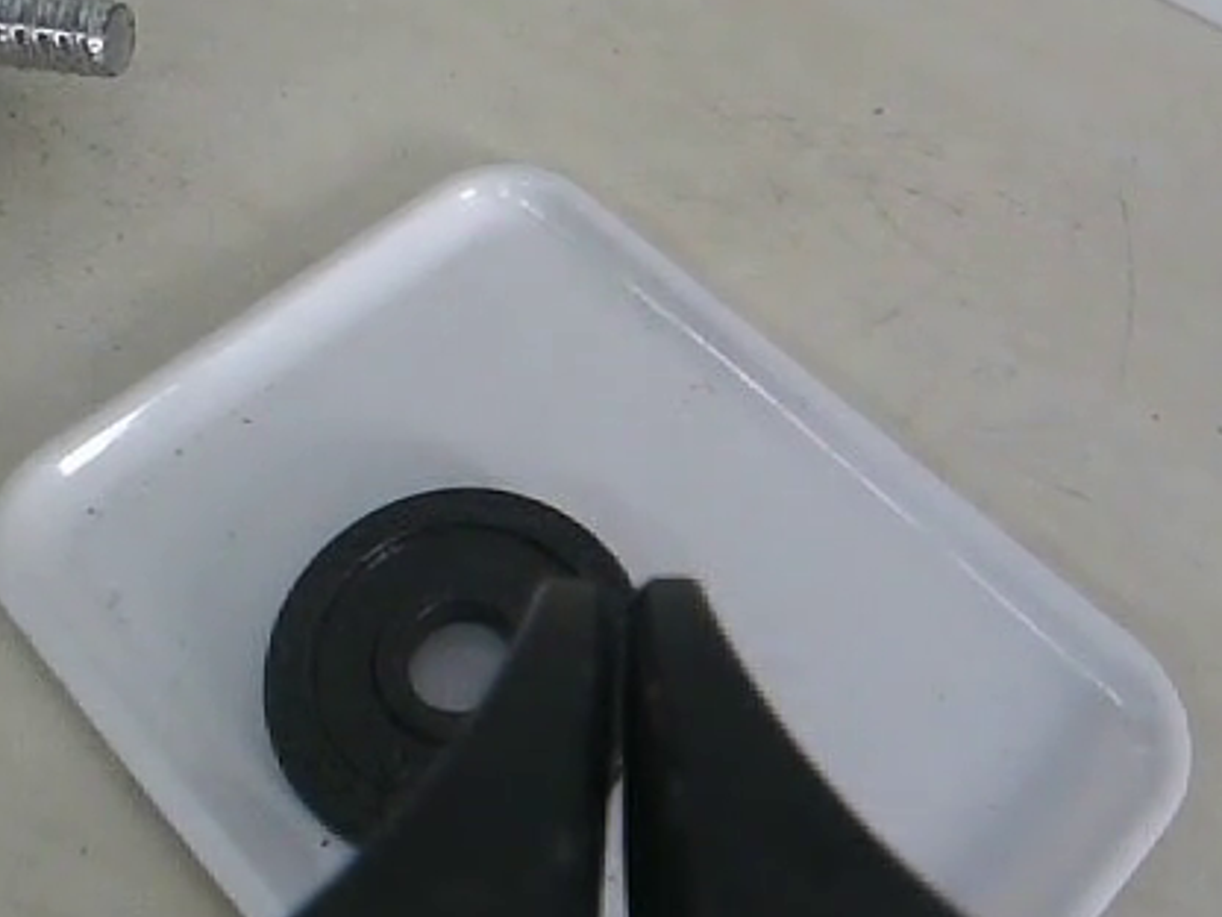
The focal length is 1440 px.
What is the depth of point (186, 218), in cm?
45.1
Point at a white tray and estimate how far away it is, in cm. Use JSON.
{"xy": [882, 621], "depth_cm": 37.7}
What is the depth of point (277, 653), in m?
0.350
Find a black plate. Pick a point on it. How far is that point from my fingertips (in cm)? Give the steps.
Where the fingertips would meet: pixel (636, 680), depth ≈ 12.0 cm
Black plate: pixel (368, 680), depth ≈ 34.9 cm
Forward = object depth - fingertip depth = 34.9 - 12.0 = 22.9 cm
Right of the fingertips ≈ -6.5 cm
Down from the fingertips ≈ 6.0 cm
Distance = √(forward² + right² + down²) = √(22.9² + (-6.5)² + 6.0²) = 24.5 cm
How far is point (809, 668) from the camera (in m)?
0.369
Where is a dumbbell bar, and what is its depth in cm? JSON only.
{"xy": [1, 19], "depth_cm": 41.8}
